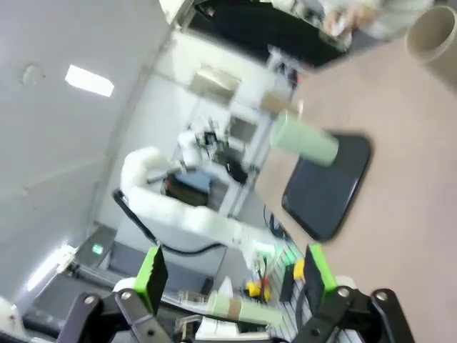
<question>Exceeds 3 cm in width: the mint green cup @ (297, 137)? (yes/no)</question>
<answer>Yes</answer>
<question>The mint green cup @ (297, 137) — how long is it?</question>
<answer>17.4 cm, roughly.</answer>
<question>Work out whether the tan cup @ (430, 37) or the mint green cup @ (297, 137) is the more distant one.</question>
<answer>I think the mint green cup.</answer>
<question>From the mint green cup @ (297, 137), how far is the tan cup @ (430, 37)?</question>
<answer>Close to 38.7 cm.</answer>
